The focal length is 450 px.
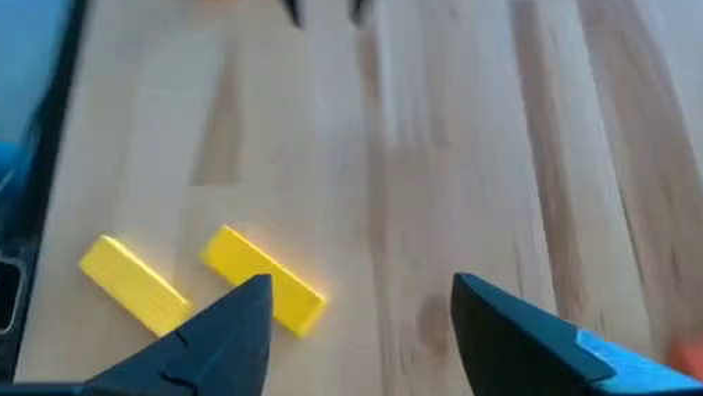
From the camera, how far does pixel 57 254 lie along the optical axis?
0.273m

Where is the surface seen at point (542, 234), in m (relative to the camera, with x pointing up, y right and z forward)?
(-0.020, 0.105, 0.254)

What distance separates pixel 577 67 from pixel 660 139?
0.065 metres

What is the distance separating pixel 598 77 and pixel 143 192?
0.962ft

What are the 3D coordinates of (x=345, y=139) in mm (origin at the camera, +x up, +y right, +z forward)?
(36, -4, 285)

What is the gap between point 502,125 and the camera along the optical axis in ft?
0.917

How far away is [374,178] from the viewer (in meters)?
0.273

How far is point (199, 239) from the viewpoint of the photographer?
0.874 ft

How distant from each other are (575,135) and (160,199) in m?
0.255

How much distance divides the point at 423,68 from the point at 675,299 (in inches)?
7.56

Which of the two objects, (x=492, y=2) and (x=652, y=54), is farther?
(x=492, y=2)

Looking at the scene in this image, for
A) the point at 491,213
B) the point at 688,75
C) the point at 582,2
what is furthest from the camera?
the point at 582,2

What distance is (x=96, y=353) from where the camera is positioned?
24.7 cm

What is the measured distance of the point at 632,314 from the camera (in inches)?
9.27

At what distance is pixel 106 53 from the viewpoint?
333mm

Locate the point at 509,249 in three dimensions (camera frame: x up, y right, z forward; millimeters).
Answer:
(-29, 86, 252)

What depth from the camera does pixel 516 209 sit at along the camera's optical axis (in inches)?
10.23

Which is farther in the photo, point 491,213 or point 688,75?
point 688,75

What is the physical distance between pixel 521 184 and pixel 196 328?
9.03 inches

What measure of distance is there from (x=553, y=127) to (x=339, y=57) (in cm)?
14.3

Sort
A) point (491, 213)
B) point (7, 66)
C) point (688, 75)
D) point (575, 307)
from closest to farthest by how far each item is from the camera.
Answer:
point (575, 307) < point (491, 213) < point (688, 75) < point (7, 66)

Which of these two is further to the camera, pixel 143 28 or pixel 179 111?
pixel 143 28

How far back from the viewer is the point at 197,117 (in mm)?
302
